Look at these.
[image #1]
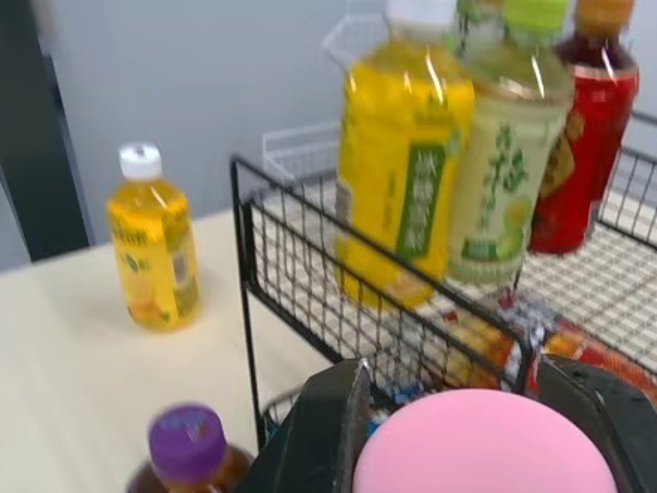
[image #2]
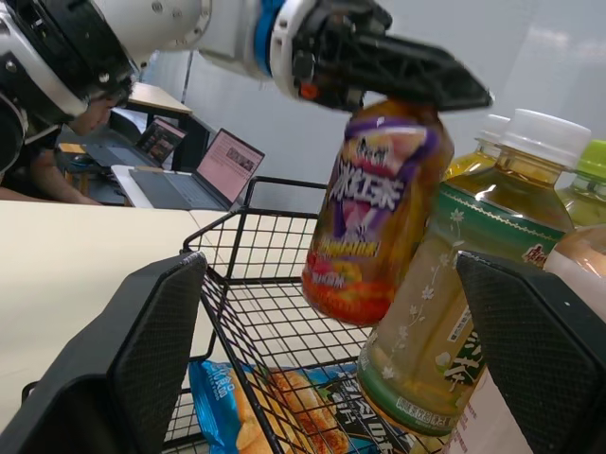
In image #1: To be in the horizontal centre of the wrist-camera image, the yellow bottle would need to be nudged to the right.
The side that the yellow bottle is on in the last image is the right.
